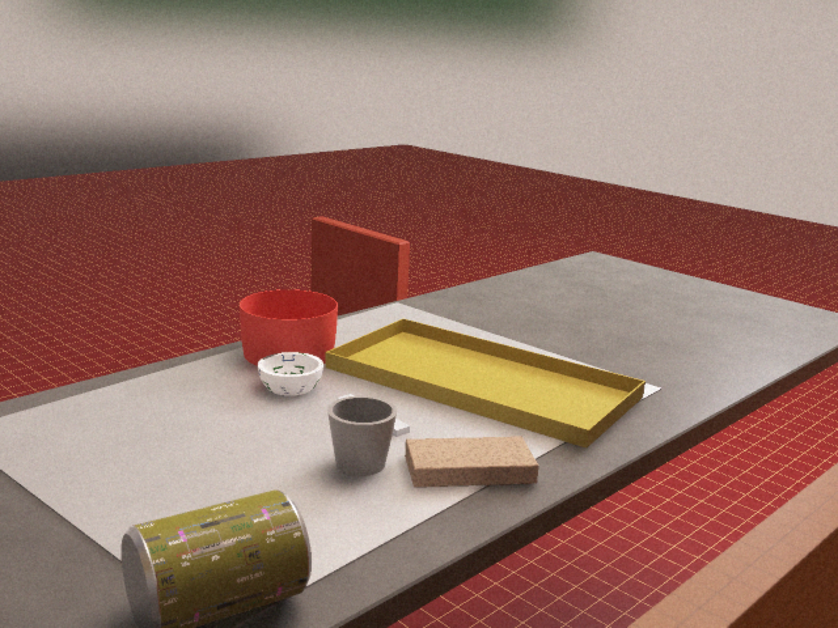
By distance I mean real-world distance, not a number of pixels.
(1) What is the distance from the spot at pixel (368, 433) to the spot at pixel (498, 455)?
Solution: 122 mm.
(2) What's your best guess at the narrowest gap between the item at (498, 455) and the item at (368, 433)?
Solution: 17 mm.
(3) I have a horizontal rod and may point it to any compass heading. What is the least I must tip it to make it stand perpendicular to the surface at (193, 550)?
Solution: 52 degrees.
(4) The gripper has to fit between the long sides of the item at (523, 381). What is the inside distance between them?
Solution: 156 mm.
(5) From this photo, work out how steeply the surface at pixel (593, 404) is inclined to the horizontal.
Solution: 0 degrees.
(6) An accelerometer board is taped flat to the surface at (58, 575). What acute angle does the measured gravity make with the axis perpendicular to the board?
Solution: 0 degrees.
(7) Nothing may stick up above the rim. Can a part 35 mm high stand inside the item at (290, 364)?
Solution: No.
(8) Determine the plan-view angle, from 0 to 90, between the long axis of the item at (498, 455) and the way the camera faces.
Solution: 81 degrees.
